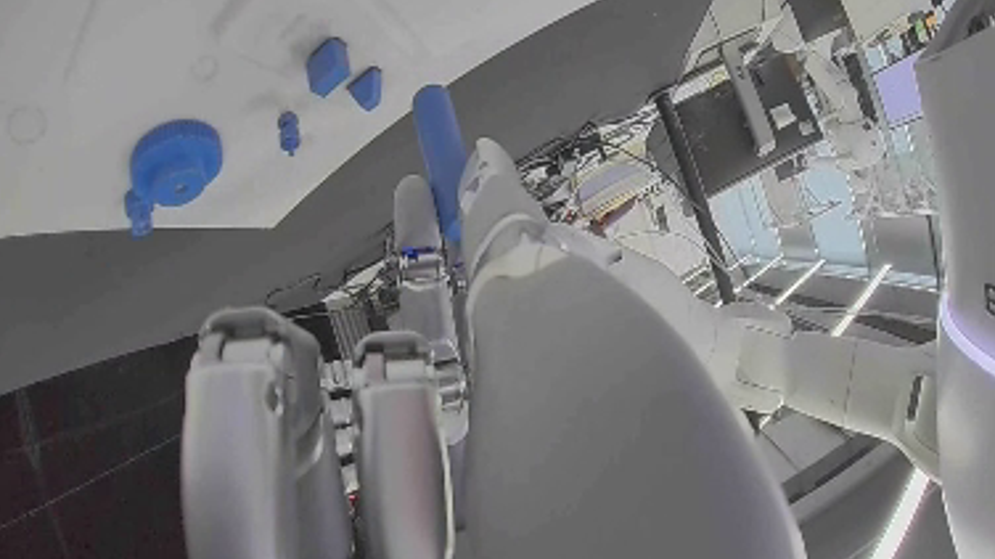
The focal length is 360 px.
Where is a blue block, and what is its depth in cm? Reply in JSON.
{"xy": [329, 64], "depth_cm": 15.2}
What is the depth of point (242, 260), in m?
0.33
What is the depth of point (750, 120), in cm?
105.3
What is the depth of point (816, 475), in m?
2.61
